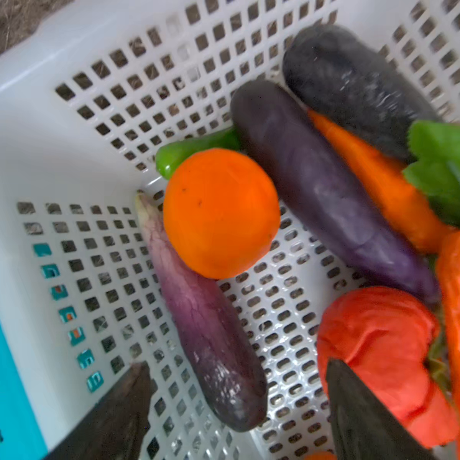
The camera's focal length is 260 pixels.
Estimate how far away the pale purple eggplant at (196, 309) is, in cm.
16.7
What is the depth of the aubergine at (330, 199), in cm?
14.9
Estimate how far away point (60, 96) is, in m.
0.13
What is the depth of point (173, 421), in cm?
14.1
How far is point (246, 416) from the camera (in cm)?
15.5
